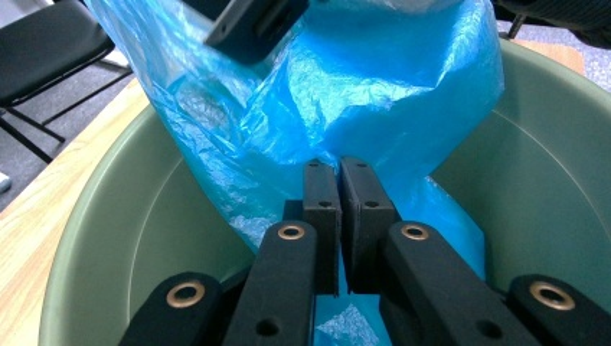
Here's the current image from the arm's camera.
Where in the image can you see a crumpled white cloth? I'd need a view that shows the crumpled white cloth, and this one doesn't.
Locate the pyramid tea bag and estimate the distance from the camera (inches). I can't see the pyramid tea bag here.
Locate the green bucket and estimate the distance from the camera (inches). column 548, row 179, 6 inches
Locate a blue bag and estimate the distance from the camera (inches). column 360, row 92, 4 inches
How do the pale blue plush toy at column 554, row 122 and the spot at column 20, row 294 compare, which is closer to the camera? The camera can't see the pale blue plush toy from here.
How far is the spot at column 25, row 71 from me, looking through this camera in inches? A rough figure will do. 34 inches.
